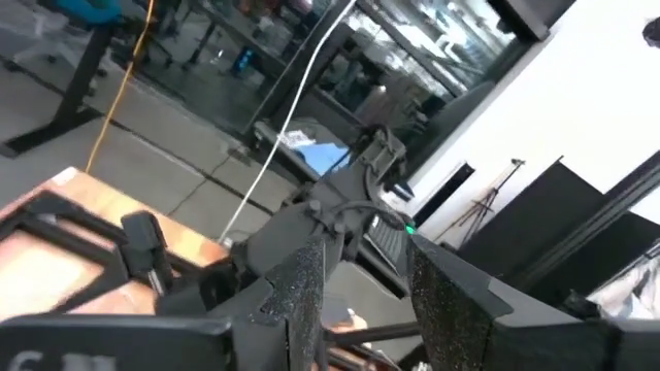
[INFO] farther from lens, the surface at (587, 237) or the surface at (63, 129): surface at (63, 129)
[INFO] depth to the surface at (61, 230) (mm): 500
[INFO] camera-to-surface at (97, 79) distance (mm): 2438
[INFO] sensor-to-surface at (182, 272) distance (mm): 593
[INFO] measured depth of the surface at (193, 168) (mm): 2433
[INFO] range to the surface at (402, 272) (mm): 1070
